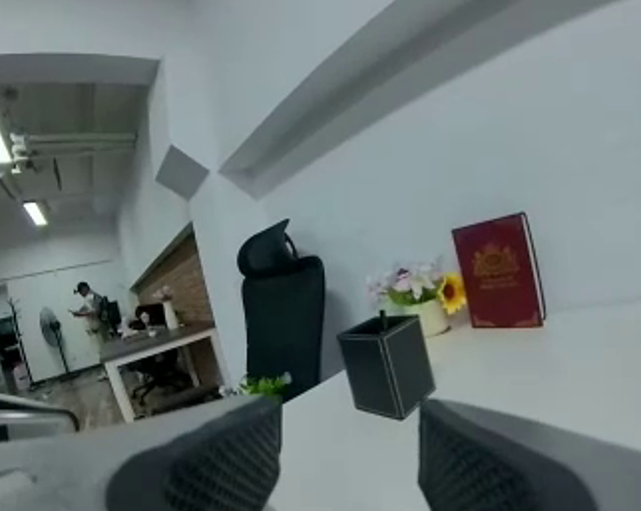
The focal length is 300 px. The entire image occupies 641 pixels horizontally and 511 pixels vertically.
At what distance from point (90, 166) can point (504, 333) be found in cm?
507.5

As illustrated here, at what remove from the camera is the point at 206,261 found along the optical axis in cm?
147.3

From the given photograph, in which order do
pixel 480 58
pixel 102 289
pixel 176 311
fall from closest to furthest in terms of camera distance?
1. pixel 480 58
2. pixel 176 311
3. pixel 102 289

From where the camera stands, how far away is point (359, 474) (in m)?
0.273

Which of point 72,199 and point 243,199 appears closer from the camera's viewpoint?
point 243,199

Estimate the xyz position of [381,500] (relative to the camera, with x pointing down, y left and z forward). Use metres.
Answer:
(0.224, -0.051, 0.227)

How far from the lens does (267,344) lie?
104.5 centimetres

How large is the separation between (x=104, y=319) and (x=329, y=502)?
5.248 m

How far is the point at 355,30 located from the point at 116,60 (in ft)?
4.281

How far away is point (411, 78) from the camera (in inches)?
27.11

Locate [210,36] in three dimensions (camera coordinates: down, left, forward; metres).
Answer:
(-1.015, 0.536, 1.193)

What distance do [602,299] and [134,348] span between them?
2354 millimetres

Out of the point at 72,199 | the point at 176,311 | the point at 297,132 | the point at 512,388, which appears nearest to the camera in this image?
the point at 512,388

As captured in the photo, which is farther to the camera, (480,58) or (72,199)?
(72,199)

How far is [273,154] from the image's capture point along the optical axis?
3.905ft

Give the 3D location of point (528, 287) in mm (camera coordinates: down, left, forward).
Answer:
(62, -388, 485)

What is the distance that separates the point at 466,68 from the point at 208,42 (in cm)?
122.3

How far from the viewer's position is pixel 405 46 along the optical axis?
26.47 inches

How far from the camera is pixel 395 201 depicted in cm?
79.6

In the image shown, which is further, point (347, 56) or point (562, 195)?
point (347, 56)

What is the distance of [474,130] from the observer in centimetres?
59.4

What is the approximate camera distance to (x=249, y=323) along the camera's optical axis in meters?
1.156

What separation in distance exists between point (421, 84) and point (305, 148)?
0.486m
